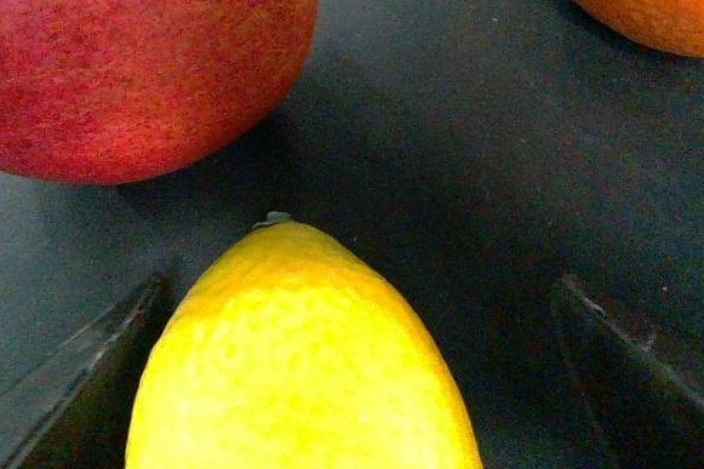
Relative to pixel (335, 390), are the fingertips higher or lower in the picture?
higher
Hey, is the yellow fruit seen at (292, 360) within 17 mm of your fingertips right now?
no
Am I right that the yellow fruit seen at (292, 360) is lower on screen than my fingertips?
yes
